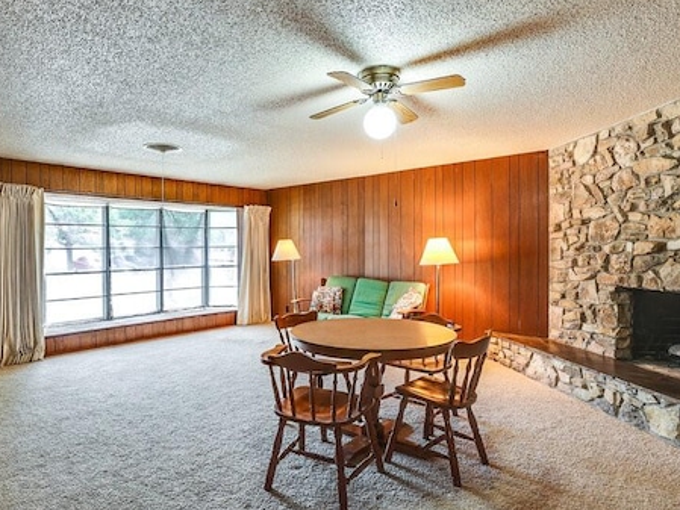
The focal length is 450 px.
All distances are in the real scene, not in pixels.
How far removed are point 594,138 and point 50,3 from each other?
14.5 feet

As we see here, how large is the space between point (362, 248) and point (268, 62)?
13.9 feet

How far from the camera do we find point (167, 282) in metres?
6.65

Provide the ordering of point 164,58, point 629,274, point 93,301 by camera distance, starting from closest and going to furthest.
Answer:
point 164,58, point 629,274, point 93,301

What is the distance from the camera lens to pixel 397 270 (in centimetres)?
634

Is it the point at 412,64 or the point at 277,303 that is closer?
the point at 412,64

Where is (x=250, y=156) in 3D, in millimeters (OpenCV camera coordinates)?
(-1052, -1133, 5173)

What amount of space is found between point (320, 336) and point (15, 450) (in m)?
2.09

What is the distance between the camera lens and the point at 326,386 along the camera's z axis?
427 centimetres

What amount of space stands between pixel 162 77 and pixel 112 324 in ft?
13.4

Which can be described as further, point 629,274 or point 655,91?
point 629,274

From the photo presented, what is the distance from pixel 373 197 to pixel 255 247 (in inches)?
86.6

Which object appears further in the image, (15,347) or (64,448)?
(15,347)

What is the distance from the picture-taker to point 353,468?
8.56 ft

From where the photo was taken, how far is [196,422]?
3207mm

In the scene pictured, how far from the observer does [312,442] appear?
2.97 m

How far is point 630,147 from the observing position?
4046 mm

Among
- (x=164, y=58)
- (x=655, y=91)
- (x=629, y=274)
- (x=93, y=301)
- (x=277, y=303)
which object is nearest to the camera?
(x=164, y=58)

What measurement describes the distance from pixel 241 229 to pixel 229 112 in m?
3.98

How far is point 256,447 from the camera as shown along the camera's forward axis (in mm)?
2836

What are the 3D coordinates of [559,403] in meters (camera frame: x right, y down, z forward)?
(1.79, 1.23, 3.89)

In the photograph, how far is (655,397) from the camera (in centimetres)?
327

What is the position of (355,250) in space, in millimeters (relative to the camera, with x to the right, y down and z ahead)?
(195, -60, 6782)
